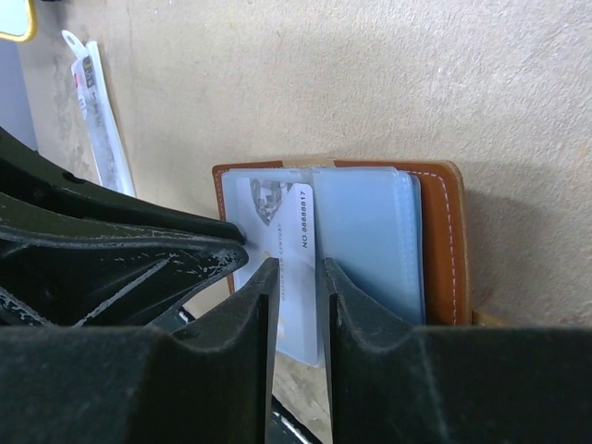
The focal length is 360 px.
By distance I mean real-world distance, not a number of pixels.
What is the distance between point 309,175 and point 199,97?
4.32 inches

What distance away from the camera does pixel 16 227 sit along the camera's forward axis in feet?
0.391

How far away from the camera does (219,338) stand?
0.071 meters

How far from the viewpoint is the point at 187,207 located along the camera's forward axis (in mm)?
255

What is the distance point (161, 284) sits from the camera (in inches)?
6.40

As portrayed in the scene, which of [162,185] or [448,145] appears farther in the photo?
[162,185]

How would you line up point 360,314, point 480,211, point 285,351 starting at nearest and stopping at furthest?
1. point 360,314
2. point 480,211
3. point 285,351

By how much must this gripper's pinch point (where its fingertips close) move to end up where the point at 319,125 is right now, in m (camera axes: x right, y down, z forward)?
(0.008, -0.059, 0.004)

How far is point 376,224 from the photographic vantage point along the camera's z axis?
0.116 meters

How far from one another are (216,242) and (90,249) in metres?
0.050

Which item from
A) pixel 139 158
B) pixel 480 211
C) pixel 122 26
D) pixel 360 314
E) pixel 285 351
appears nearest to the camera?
pixel 360 314

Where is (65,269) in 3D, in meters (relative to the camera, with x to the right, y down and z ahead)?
(-0.093, 0.017, 0.141)

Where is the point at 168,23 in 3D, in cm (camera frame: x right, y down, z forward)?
(-8.0, -12.3, 21.7)

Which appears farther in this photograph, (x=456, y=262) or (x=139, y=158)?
(x=139, y=158)

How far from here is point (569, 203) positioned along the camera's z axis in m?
0.097

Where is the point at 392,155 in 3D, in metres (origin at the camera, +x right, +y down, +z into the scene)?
(0.033, -0.026, 0.132)

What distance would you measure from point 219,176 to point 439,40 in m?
0.129

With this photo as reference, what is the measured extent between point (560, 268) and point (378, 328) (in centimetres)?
6.3

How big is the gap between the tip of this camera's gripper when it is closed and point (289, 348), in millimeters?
51

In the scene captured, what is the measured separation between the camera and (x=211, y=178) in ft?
0.733

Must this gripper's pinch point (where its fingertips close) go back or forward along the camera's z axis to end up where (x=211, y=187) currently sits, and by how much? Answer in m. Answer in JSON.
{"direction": "forward", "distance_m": 0.076}

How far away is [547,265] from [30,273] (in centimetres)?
17.7

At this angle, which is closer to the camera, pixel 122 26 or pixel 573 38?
pixel 573 38

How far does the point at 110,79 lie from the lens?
298 millimetres

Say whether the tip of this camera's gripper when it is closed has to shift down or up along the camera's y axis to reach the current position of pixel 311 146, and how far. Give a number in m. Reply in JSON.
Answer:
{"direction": "up", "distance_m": 0.051}

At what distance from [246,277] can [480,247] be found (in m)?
0.118

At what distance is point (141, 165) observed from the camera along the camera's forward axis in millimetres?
293
